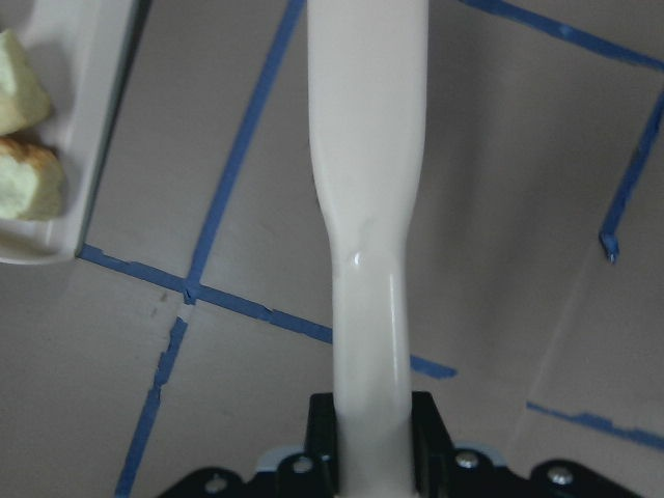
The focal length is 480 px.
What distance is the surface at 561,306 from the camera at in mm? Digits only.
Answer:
312
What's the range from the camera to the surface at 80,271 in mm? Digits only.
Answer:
306
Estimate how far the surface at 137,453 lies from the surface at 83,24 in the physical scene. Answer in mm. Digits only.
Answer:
274
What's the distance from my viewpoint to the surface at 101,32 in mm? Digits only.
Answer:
289
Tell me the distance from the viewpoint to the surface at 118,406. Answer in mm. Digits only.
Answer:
316
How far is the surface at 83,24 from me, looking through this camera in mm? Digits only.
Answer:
288
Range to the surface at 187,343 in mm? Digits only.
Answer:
312
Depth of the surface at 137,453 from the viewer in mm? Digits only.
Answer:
320
